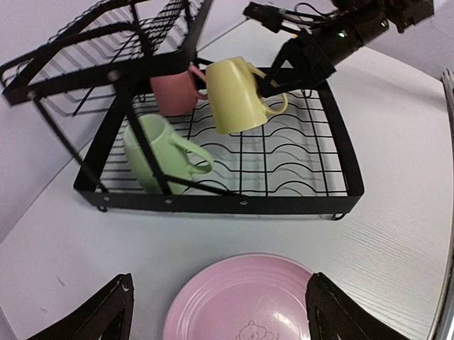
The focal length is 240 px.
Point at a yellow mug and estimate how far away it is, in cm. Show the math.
Pixel: (237, 95)
Edges: (236, 56), (255, 128)
Size in pixels = sqrt((255 - 236)^2 + (128 - 56)^2) = 74 px
True size ≈ 10.4 cm
Distance from the camera = focal length * true size / size in pixels = 240 * 10.4 / 74 = 33.7 cm
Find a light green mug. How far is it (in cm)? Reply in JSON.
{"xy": [168, 157], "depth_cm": 29.1}
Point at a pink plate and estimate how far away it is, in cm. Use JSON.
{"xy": [248, 304], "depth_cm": 25.0}
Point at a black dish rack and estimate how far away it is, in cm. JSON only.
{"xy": [213, 202], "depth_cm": 29.9}
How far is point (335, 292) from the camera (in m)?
0.073
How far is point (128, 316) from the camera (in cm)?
8.5
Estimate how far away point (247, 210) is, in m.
0.306
